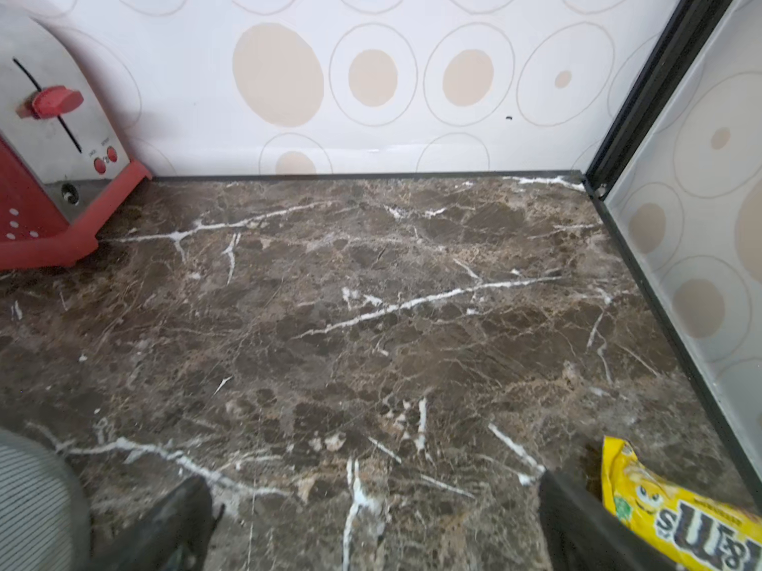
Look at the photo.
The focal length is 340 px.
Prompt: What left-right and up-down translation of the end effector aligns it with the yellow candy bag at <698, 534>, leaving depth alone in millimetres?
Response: right: 202 and down: 130

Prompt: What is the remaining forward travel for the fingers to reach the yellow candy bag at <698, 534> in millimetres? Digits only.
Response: 68

